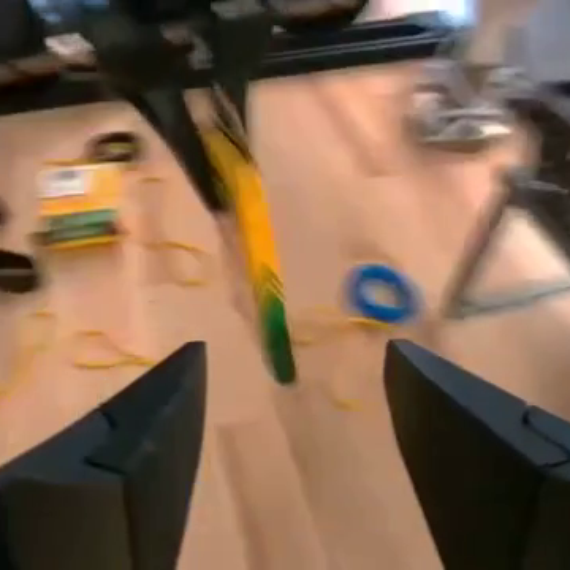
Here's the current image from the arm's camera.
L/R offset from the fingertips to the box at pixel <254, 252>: Left: 12 mm.
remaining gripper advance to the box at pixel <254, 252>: 95 mm.
